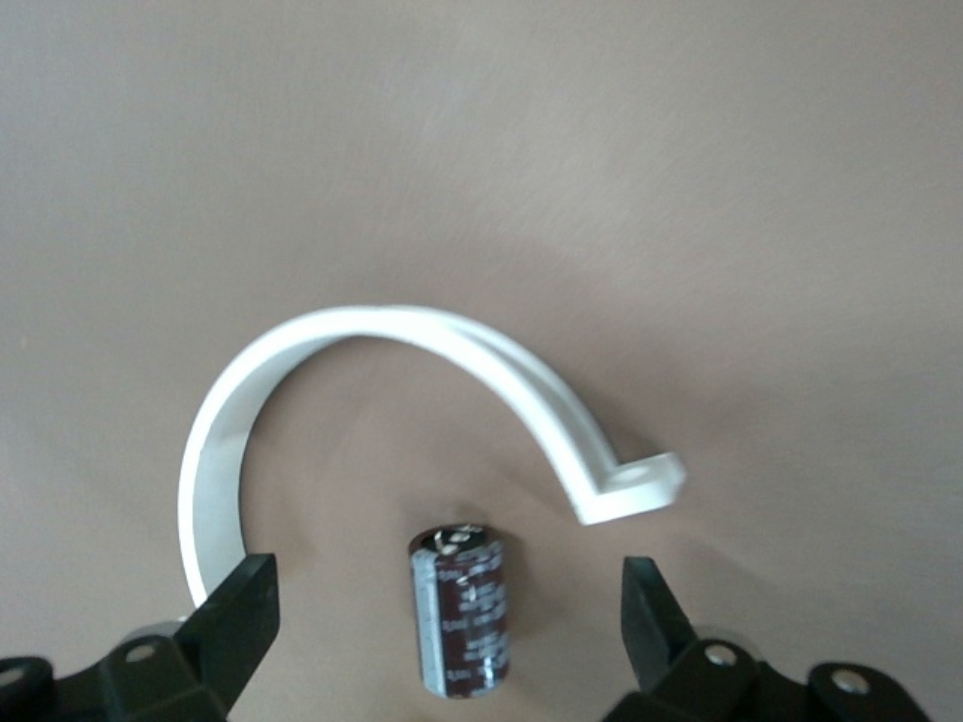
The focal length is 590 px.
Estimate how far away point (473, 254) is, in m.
0.190
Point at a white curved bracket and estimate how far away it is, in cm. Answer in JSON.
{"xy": [607, 489], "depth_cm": 16.2}
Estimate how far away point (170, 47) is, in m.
0.220
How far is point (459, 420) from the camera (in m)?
0.199
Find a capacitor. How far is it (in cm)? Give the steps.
Location: (456, 560)
Edges: (416, 613), (506, 608)
Span in pixels = √((506 − 416)² + (613 − 608)²) = 90 px
True span ≈ 2.9 cm
Distance = focal length × true span ÷ span in pixels = 590 × 2.9 ÷ 90 = 19.0 cm
